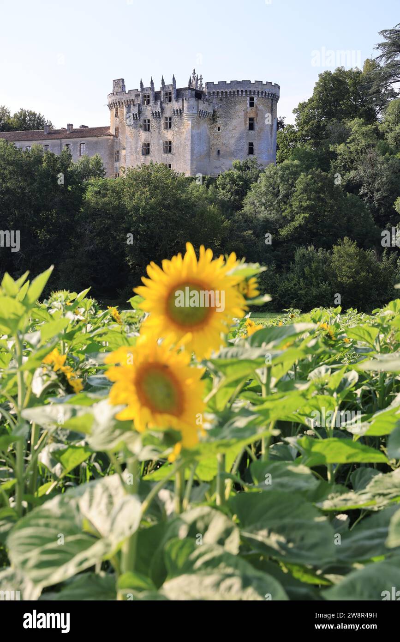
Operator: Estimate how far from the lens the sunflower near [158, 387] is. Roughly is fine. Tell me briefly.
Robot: Roughly 156 centimeters.
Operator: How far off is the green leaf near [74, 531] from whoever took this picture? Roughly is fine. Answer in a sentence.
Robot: I'd estimate 159 centimeters.
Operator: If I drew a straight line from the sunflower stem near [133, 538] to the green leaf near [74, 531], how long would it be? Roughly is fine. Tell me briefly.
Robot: Just about 13 centimeters.
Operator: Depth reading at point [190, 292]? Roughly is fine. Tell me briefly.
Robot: Roughly 177 centimeters.
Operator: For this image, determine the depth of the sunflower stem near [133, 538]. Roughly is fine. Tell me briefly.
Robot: About 152 centimeters from the camera.
